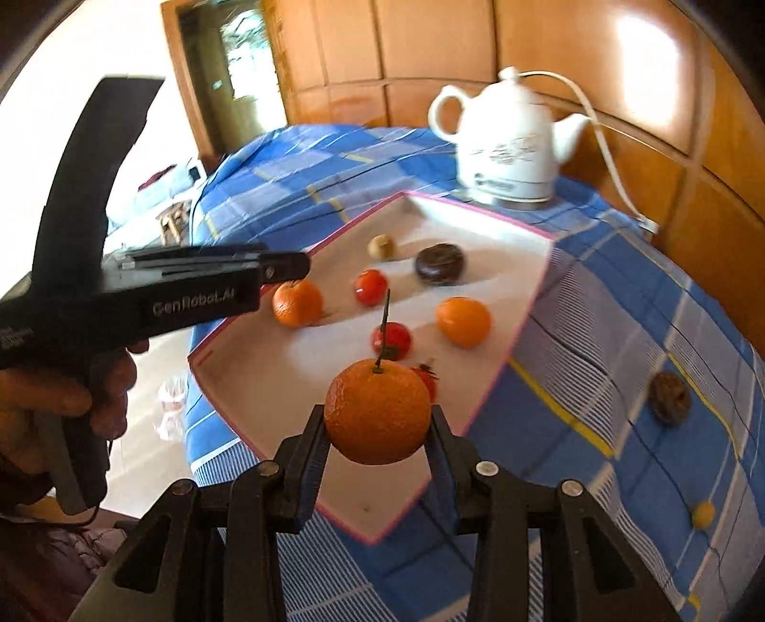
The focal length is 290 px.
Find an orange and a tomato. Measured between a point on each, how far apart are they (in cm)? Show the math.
Orange: pixel (376, 415), depth ≈ 9.5 cm
Tomato: pixel (370, 286), depth ≈ 23.3 cm
Difference across the image ≈ 6.5 cm
Depth difference = 23.3 - 9.5 = 13.8 cm
Total distance = sqrt(difference across the image^2 + depth difference^2) = sqrt(6.5^2 + 13.8^2) = 15.3 cm
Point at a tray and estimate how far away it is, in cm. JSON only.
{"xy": [264, 374], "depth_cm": 21.2}
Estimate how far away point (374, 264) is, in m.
0.280
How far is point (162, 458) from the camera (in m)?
0.709
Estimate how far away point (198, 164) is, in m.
1.542
